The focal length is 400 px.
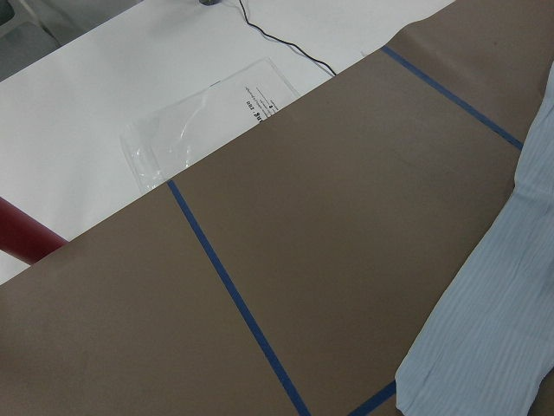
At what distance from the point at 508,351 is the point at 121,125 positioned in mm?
773

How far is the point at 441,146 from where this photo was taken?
53.2 cm

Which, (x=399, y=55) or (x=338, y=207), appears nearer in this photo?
(x=338, y=207)

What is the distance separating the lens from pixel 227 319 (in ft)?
1.557

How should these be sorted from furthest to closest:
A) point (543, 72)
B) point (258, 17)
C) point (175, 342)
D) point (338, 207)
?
point (258, 17) → point (543, 72) → point (338, 207) → point (175, 342)

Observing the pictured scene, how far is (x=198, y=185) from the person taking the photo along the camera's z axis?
58.2cm

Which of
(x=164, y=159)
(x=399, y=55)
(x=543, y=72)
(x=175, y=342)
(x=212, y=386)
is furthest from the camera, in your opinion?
(x=164, y=159)

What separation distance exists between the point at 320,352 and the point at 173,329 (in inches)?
6.98

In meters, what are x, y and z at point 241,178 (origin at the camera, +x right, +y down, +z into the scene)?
(-0.050, -0.045, 0.572)

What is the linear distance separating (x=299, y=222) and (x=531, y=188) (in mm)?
278

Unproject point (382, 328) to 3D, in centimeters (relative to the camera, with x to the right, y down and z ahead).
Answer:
(11.3, 12.7, 43.3)

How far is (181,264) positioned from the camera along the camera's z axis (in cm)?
52.3

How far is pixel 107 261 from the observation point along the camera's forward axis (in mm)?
549

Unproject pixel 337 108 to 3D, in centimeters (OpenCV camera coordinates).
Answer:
(8.9, -15.1, 60.1)

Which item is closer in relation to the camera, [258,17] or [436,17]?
[436,17]

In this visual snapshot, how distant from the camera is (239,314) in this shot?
0.475 meters

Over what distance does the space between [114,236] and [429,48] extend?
55.0cm

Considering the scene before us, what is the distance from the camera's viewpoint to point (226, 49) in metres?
0.890

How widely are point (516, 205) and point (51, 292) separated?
599 mm

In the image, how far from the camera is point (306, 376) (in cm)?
42.5

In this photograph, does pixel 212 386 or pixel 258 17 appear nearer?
pixel 212 386

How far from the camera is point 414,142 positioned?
544mm

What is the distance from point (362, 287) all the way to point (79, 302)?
0.364 metres
